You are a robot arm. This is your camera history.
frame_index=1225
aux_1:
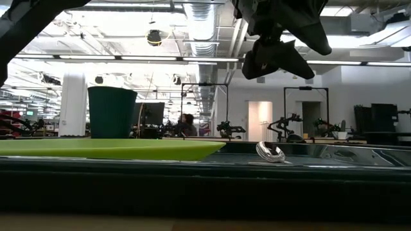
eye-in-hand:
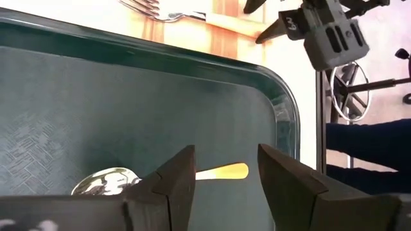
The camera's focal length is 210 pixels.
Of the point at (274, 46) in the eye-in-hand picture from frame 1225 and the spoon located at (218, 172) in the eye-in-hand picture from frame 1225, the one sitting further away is the point at (274, 46) in the eye-in-hand picture from frame 1225.
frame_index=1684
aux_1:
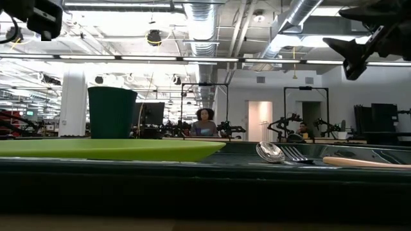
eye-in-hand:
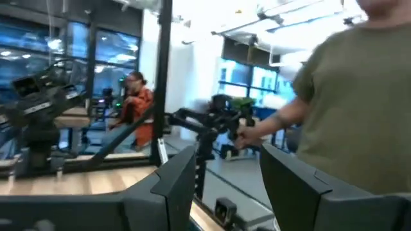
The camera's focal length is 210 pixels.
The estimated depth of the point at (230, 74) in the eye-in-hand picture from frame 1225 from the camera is 24 cm.
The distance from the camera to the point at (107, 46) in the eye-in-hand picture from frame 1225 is 17 cm.
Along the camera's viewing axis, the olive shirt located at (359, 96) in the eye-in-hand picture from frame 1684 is 48 cm out.
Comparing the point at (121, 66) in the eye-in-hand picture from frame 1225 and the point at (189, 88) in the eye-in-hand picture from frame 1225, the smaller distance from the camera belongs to the point at (121, 66) in the eye-in-hand picture from frame 1225.
